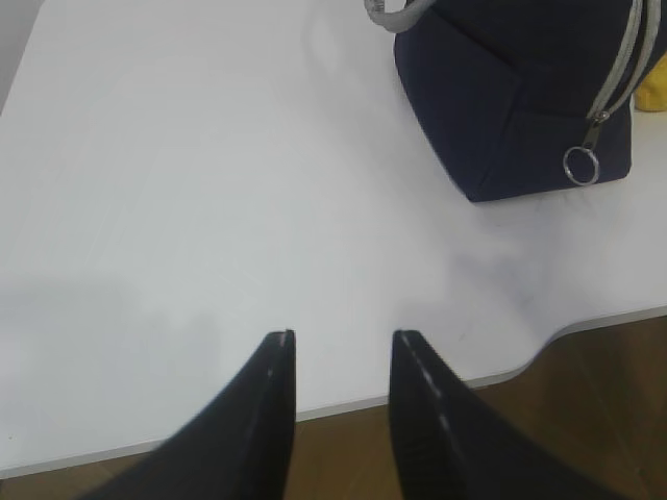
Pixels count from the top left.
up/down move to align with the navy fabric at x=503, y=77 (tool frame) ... Up 5.2 centimeters.
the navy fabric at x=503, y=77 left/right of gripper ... Right.
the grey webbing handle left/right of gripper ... Right.
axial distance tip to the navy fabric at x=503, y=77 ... 22.5 centimeters.
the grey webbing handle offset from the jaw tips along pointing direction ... 27.1 centimeters.
